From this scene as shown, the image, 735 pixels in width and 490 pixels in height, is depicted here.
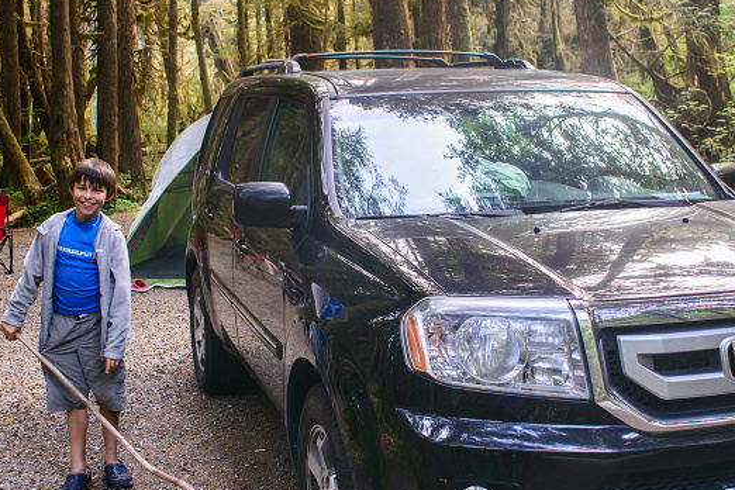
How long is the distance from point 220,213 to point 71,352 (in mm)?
1305

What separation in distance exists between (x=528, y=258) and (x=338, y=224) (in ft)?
2.93

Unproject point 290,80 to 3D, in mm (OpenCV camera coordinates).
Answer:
(-418, -896, 4957)

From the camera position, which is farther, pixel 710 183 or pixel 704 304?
pixel 710 183

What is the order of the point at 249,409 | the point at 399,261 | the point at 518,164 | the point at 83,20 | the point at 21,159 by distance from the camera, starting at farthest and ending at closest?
the point at 83,20
the point at 21,159
the point at 249,409
the point at 518,164
the point at 399,261

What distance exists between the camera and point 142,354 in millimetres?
7669

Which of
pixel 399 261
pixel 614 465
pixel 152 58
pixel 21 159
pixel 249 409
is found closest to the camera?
pixel 614 465

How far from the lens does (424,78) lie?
15.6ft

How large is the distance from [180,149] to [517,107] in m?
6.54

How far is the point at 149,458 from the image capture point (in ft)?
17.3

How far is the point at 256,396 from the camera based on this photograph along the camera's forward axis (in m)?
6.43

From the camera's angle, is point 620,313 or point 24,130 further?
point 24,130

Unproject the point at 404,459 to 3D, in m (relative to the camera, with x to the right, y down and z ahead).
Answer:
(0.12, 0.67, 2.86)

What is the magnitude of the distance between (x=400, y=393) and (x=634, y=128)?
231cm

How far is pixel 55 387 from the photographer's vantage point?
4.82m

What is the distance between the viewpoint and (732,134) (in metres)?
15.8

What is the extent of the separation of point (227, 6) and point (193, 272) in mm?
30012

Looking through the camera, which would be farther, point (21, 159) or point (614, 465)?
point (21, 159)

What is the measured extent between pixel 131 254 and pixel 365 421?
8.17 metres

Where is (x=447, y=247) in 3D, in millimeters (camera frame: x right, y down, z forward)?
(295, 7, 3365)

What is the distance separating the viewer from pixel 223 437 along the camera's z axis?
557cm

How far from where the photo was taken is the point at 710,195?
4282mm

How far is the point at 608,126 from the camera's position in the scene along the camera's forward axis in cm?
449
